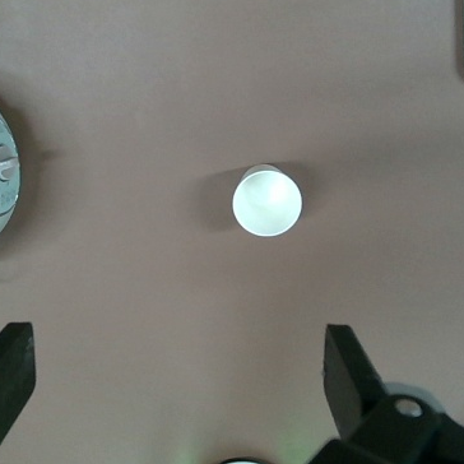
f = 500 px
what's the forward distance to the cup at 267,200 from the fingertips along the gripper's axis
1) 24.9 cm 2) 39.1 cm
2
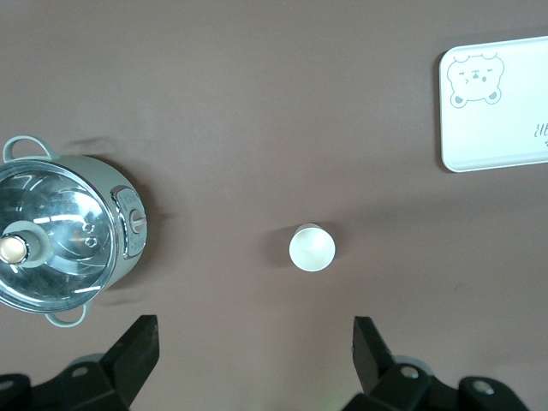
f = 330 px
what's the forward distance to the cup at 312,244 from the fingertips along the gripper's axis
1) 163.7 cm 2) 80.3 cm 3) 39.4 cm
3
